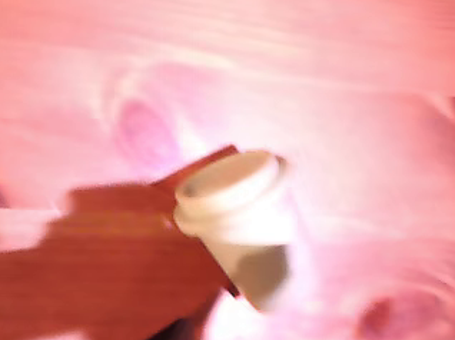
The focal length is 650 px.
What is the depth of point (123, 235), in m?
0.19
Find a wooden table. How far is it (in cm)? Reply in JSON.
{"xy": [412, 15], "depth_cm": 23.2}
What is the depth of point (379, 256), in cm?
22.8
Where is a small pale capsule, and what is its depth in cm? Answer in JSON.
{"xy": [239, 222], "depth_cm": 17.9}
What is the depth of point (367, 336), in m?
0.23
